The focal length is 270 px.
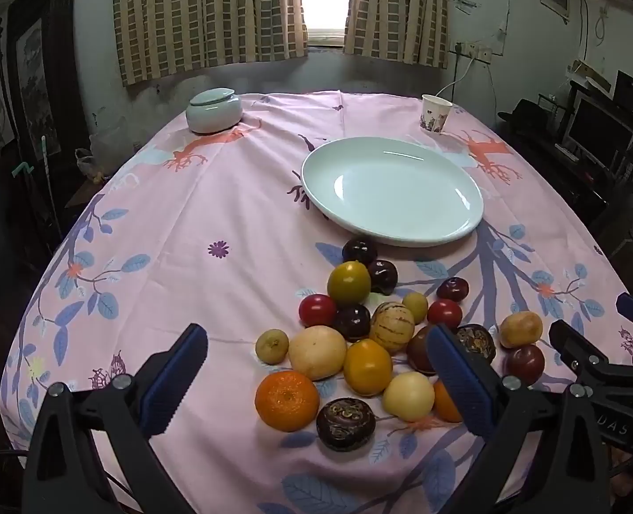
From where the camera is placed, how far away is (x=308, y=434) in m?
0.165

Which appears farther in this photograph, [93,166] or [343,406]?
[93,166]

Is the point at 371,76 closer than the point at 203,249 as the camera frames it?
No

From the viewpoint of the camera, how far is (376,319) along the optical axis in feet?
0.676

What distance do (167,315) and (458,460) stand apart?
0.917 feet

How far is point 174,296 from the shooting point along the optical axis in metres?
0.250

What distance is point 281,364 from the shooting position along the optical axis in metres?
0.210

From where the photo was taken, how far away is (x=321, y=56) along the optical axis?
0.970m

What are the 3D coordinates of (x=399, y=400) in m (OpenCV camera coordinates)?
(0.058, 0.101, 0.165)

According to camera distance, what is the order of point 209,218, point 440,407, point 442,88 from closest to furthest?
point 440,407 < point 209,218 < point 442,88

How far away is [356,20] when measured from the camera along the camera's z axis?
77.0 cm

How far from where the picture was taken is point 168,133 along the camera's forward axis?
532 millimetres

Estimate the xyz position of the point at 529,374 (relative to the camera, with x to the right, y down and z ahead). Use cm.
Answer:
(17.8, 10.0, 15.9)

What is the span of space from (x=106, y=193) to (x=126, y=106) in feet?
3.756

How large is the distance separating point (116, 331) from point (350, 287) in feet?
0.775

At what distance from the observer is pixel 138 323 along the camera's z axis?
0.224 m

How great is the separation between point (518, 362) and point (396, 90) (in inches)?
50.53

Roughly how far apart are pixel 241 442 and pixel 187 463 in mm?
47

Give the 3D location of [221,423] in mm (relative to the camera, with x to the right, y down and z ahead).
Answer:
(-72, 127, 168)

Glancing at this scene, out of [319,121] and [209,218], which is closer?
[209,218]

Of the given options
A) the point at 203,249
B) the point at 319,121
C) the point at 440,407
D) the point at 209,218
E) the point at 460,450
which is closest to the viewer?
the point at 460,450

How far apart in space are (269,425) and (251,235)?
212mm

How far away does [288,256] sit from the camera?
0.291m
